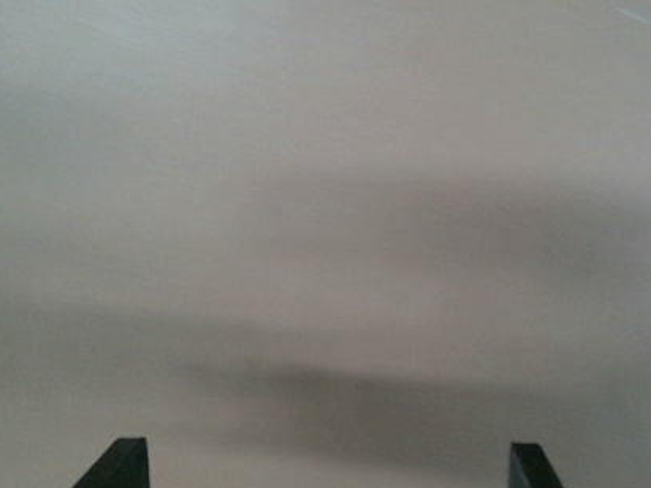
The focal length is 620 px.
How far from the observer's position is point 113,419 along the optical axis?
248 mm

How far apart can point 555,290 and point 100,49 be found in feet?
0.60

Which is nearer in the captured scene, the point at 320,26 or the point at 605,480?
the point at 320,26

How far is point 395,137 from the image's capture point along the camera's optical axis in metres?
0.21

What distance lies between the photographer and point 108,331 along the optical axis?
24.0 cm

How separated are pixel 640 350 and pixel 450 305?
0.07 m

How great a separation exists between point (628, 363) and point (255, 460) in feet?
0.49

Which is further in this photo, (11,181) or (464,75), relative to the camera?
(11,181)

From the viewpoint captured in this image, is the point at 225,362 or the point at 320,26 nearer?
the point at 320,26

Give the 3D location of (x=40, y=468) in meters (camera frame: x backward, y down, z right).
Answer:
(-0.255, 0.090, -0.113)

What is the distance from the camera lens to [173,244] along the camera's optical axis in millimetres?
231

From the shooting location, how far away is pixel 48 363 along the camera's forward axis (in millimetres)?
245

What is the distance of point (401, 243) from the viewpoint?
0.732 feet

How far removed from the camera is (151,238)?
0.23 metres

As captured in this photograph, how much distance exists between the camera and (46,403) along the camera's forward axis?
24.9 centimetres

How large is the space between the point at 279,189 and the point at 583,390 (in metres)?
0.14

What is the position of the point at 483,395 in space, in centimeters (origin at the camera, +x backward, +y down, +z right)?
(-23.3, 5.8, 6.1)

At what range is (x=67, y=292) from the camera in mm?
238

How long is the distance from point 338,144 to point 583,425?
0.472 ft

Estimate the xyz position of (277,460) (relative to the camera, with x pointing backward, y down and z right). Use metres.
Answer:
(-0.246, 0.085, -0.018)

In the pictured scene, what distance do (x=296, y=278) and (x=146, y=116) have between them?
79 millimetres
